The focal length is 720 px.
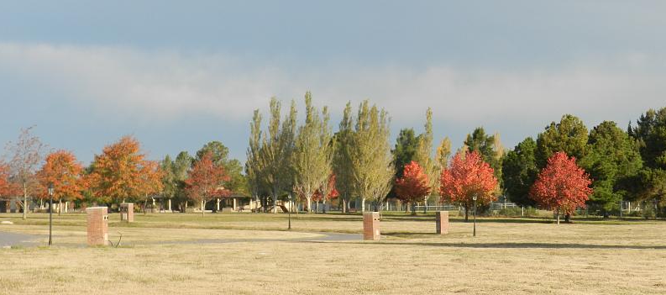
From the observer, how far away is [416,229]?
4891cm

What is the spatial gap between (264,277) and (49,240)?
18.9 meters

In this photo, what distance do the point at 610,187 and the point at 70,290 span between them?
66185mm

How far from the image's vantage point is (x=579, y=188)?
63292 mm

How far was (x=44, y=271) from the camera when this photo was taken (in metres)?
18.7

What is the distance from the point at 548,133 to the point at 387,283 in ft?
192

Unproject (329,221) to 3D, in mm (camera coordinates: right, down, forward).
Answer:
(-314, 6910, 66871)

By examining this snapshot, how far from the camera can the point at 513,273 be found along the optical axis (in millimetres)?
18829

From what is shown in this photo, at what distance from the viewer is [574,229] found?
50.9 metres

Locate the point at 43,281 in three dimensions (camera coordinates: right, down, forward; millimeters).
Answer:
(-6741, 3126, 16635)

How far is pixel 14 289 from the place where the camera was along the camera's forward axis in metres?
15.3

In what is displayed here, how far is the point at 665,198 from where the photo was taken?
73080 millimetres

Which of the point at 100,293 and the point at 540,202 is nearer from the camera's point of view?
the point at 100,293

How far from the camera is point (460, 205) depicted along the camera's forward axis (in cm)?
7369

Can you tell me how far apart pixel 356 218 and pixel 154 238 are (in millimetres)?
40130

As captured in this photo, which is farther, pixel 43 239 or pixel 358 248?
pixel 43 239

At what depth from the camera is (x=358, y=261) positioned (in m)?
23.0

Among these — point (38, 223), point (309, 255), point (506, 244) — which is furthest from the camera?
point (38, 223)

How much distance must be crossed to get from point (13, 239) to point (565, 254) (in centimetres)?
2609

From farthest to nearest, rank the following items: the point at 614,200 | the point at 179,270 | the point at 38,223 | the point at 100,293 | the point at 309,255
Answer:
1. the point at 614,200
2. the point at 38,223
3. the point at 309,255
4. the point at 179,270
5. the point at 100,293

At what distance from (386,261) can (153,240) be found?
16.4 meters

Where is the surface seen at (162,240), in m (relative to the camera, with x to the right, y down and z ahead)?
(-8.45, 4.62, 35.43)

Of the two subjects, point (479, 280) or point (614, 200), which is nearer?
point (479, 280)
